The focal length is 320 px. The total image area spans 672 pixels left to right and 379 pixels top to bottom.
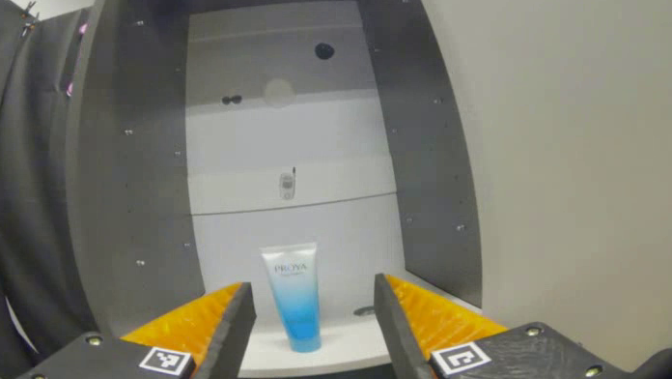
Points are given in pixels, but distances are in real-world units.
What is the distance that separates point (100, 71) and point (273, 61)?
376 mm

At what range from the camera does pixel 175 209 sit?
1.436 feet

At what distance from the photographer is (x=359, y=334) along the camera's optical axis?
12.62 inches

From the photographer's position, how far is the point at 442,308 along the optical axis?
119 mm

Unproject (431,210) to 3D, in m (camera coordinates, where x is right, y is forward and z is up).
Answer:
(0.131, 0.416, -0.036)

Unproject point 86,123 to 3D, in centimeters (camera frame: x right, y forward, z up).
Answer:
(-22.7, 20.7, 5.5)

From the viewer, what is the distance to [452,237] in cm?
36.2

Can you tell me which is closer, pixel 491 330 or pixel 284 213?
pixel 491 330

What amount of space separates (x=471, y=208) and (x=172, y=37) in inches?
21.92

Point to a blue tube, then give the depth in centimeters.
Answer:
[295,296], 27.7 centimeters

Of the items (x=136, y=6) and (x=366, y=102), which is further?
(x=366, y=102)

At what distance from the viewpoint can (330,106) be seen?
0.55 meters

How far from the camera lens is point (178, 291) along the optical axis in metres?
0.39

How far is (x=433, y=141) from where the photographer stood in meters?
0.37

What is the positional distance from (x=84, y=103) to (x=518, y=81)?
0.37 meters

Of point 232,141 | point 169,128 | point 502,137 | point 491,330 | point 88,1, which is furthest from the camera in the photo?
point 88,1

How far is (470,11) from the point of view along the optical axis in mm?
212

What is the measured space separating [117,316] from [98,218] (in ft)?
0.37
